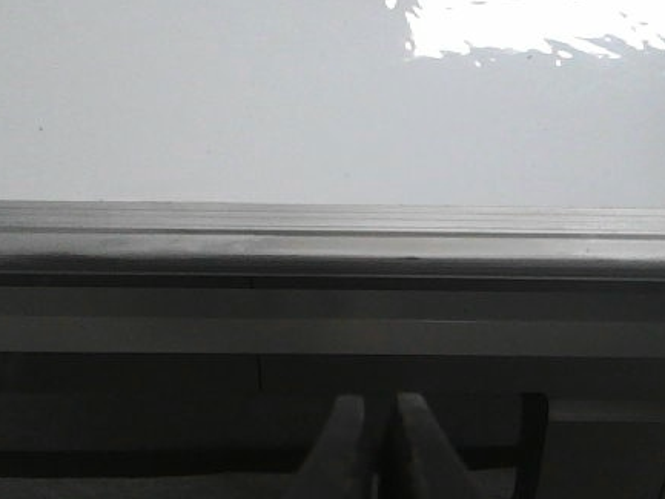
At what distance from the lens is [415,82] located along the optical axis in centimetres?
24.7

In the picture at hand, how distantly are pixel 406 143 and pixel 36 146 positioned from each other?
0.390ft

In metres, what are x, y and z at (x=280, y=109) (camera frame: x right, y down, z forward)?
(-0.017, -0.046, 0.248)

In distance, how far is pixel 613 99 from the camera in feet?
0.796

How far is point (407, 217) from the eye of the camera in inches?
9.39

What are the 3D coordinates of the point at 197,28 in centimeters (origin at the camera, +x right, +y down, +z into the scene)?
(-4.5, -7.3, 25.4)

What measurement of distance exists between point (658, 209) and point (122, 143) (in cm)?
17.3

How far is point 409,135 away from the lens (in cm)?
24.5

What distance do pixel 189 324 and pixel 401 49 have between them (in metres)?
0.118

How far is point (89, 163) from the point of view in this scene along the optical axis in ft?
0.815

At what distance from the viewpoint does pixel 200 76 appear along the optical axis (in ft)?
0.824

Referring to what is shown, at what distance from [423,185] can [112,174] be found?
0.326ft

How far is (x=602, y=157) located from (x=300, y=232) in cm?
10.0

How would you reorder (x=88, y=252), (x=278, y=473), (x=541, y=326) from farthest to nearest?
(x=278, y=473), (x=541, y=326), (x=88, y=252)

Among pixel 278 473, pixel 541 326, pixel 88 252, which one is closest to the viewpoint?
pixel 88 252

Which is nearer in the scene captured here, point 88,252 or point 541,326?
point 88,252

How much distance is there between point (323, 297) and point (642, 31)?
0.451 ft

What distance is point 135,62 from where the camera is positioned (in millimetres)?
253

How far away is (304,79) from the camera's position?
0.249 meters

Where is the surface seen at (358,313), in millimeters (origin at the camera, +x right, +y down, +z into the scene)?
(9, 22, 257)

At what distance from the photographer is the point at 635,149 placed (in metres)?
0.240

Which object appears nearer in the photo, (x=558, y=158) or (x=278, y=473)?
(x=558, y=158)
